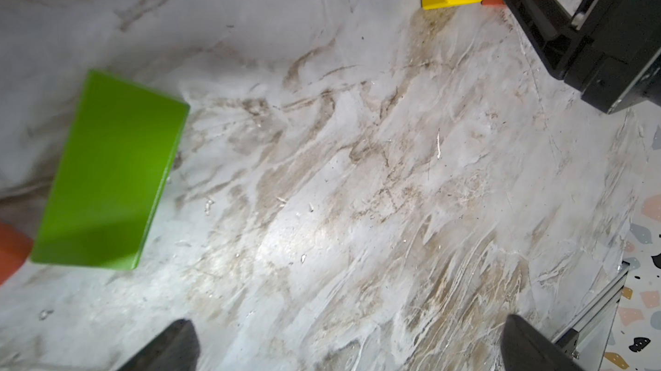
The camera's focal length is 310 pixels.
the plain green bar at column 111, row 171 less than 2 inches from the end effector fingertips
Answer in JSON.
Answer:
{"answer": false}
